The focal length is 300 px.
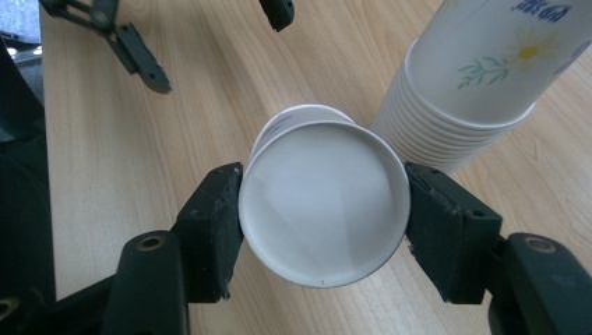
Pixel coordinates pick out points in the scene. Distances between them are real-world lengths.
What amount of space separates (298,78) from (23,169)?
0.30 meters

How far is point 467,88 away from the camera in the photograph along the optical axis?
13.9cm

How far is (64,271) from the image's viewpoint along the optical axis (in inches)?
8.25

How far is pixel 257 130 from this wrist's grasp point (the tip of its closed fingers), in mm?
160

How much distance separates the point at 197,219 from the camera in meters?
0.07

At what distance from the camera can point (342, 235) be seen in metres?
0.09

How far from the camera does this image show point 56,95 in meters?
0.27

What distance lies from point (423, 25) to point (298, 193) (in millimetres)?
316

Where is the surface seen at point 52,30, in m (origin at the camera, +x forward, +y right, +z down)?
(0.307, -0.248, -0.140)

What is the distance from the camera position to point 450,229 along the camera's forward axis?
7.3cm

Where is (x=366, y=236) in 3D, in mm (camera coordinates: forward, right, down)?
(91, 21, 21)

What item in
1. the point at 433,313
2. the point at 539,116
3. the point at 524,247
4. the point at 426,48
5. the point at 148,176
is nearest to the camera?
the point at 524,247

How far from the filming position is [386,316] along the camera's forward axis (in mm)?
203

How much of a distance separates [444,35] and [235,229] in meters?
0.13

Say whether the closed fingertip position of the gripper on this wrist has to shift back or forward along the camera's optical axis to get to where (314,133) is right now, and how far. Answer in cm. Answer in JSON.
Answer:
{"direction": "back", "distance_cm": 2.7}

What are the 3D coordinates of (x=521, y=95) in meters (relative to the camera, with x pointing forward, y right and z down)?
(0.137, 0.103, -0.033)

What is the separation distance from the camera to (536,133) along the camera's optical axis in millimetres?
270

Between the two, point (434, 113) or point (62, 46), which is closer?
point (434, 113)

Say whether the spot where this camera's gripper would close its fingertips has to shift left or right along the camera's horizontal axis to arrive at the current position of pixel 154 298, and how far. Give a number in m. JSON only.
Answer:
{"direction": "left", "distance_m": 0.032}

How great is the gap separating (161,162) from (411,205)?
213 mm

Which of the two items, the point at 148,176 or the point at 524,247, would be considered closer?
the point at 524,247

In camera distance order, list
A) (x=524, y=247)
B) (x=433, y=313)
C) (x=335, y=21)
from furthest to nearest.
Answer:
(x=335, y=21) → (x=433, y=313) → (x=524, y=247)

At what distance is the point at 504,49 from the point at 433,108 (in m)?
0.04

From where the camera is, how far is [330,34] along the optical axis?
1.033ft

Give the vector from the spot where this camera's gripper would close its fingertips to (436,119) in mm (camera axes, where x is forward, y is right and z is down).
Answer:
(47, 65, -32)

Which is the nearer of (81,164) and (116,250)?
(116,250)

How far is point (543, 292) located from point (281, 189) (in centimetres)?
6.1
